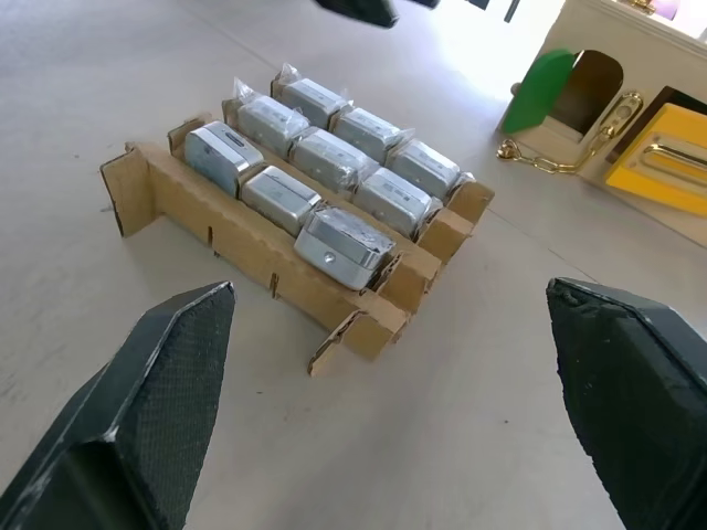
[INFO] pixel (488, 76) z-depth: 0.495 meters.
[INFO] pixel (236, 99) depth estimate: 0.275 meters.
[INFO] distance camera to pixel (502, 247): 0.323 meters.
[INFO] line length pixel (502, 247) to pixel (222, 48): 0.310 meters.
